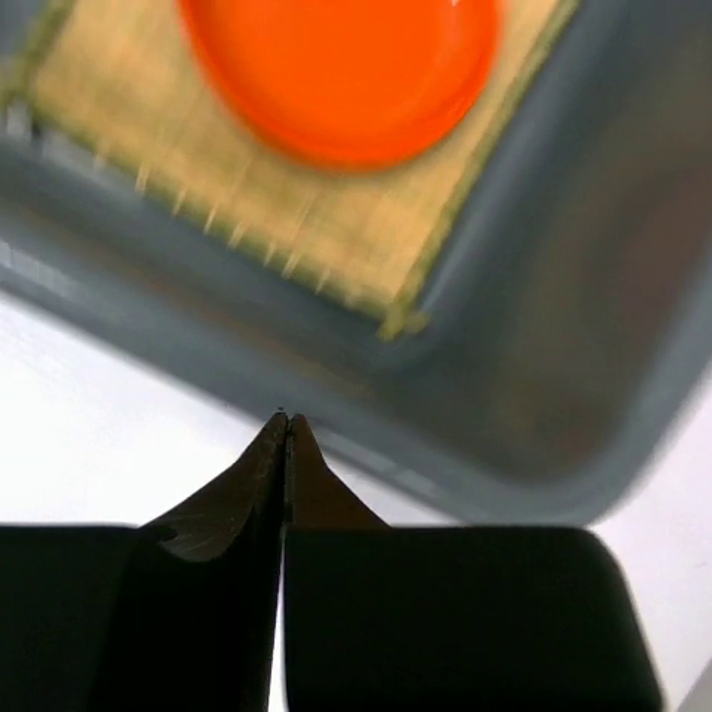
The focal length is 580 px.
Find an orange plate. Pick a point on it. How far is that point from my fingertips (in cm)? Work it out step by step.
Where the fingertips would meet: at (288, 426), depth ≈ 14.9 cm
Orange plate: at (349, 82), depth ≈ 28.8 cm
Forward = object depth − fingertip depth = 28.8 − 14.9 = 13.9 cm
Right of the fingertips ≈ 2.5 cm
Down from the fingertips ≈ -15.3 cm
Straight-line distance = √(forward² + right² + down²) = √(13.9² + 2.5² + (-15.3)²) = 20.8 cm
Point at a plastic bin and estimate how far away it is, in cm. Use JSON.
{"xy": [610, 248], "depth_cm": 21.7}
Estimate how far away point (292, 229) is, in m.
0.295
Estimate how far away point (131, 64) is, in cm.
27.1
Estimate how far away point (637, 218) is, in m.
0.212
